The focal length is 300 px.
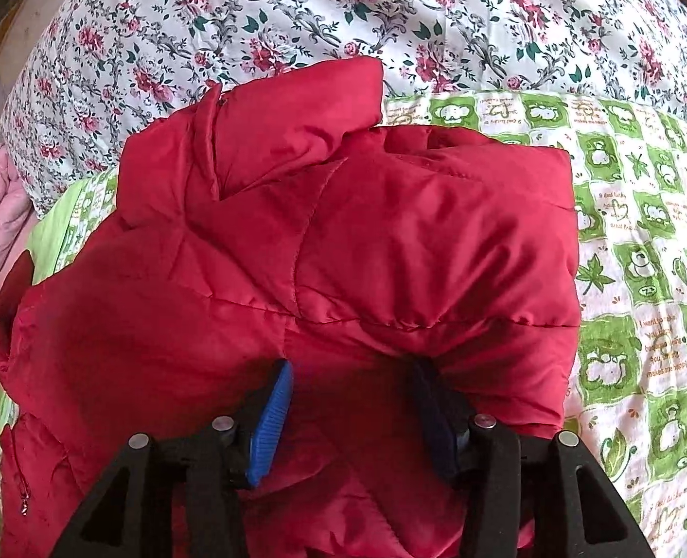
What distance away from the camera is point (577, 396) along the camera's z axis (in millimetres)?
99

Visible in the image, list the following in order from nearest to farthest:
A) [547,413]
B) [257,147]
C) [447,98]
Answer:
[547,413]
[257,147]
[447,98]

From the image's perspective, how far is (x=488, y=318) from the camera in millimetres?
97

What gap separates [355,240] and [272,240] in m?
0.038

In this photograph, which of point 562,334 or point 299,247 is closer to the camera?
point 562,334

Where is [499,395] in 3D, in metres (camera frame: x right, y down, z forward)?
(0.053, 0.040, 0.087)

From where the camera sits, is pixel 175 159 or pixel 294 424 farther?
pixel 175 159

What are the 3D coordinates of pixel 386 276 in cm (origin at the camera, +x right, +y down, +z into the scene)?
(1.6, -0.1, 10.8)

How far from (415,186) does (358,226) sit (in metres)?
0.027

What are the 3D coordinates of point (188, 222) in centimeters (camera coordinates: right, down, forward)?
(-8.9, -3.3, 15.4)

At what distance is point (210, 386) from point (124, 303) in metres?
0.072

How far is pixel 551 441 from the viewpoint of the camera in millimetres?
60

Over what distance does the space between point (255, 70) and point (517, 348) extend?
29.3 centimetres

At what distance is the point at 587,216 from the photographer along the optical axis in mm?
141

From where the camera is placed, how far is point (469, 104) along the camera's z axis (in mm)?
197

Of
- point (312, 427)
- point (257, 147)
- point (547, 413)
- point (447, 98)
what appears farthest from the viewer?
point (447, 98)

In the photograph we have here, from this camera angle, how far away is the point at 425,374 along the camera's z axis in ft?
0.328

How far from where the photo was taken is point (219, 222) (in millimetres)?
141

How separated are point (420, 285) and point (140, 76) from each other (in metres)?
0.352

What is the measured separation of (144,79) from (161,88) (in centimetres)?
2.8

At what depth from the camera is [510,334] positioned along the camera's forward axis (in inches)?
3.61

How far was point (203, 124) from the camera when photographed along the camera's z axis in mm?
192

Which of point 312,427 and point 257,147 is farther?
point 257,147
